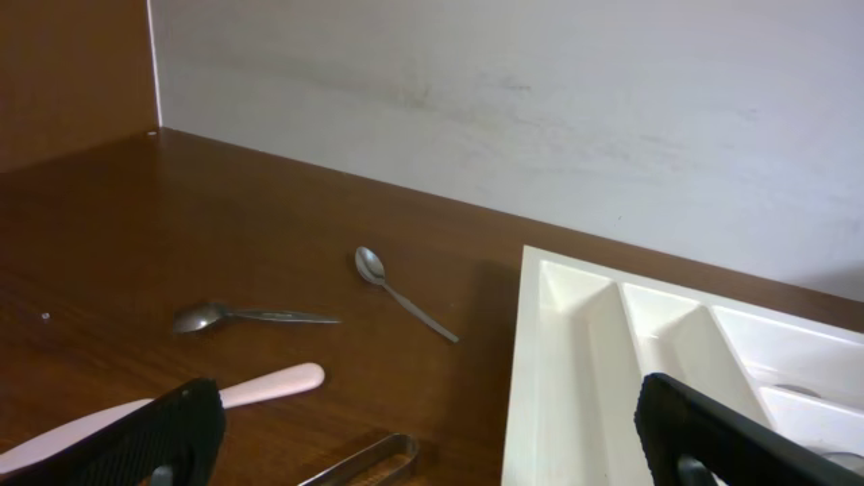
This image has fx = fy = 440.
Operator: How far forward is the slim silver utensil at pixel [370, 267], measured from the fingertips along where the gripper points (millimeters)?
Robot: Approx. 312 mm
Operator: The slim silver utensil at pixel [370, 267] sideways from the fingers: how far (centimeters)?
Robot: 6.3 cm to the left
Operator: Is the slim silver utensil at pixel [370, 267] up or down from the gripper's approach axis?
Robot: Down
